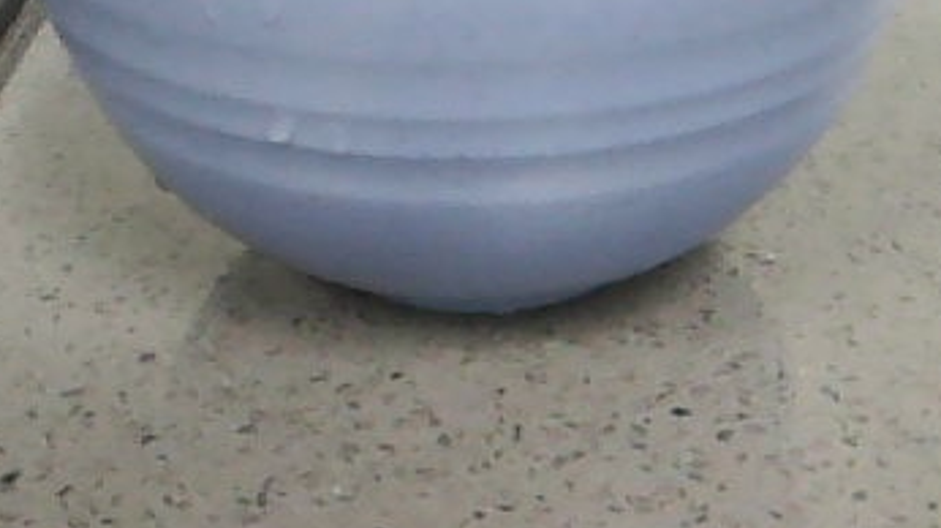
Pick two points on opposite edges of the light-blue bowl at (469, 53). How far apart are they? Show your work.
Actual size ≈ 11.5 cm
Opposite edges: (72, 53), (863, 53)
Size in pixels = 863 − 72 = 791 px
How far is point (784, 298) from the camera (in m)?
0.237
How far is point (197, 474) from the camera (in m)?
0.198
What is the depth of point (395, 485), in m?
0.196
